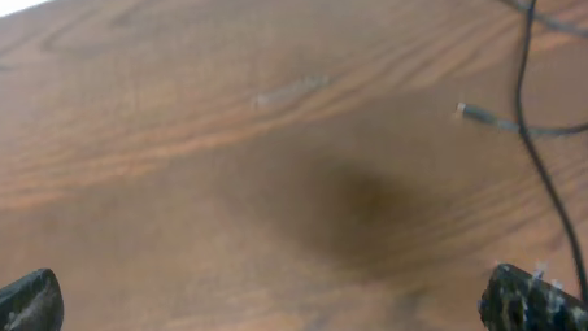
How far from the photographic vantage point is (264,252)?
35.9 cm

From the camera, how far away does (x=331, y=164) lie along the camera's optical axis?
1.281 ft

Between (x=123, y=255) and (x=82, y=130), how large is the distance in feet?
0.551

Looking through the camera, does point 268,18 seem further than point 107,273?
Yes

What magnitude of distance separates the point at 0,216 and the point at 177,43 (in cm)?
27.3

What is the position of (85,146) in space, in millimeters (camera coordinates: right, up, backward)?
(-229, 21, -445)

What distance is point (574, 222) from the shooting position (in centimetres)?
33.6

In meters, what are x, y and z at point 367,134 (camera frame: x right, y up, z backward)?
(0.068, 0.029, -0.400)

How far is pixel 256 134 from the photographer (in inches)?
16.51

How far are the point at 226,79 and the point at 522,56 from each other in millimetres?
298

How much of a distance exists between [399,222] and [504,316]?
26.7 centimetres

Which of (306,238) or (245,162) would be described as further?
(245,162)

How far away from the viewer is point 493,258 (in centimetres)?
33.1

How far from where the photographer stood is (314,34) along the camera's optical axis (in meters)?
0.474

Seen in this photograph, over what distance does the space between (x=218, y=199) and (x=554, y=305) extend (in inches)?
13.13

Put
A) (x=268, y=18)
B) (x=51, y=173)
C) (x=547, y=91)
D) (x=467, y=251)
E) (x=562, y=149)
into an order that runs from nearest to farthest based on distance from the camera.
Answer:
(x=467, y=251), (x=562, y=149), (x=547, y=91), (x=51, y=173), (x=268, y=18)

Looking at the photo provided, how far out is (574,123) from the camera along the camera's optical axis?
376 mm

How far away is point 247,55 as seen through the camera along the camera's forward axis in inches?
18.66

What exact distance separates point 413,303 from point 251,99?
249 mm

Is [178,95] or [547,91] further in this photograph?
[178,95]

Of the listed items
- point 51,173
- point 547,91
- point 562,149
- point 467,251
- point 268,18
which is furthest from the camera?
point 268,18

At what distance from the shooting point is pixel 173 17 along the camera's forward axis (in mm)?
527

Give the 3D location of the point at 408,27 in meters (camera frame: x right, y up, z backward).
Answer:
(0.122, 0.148, -0.458)
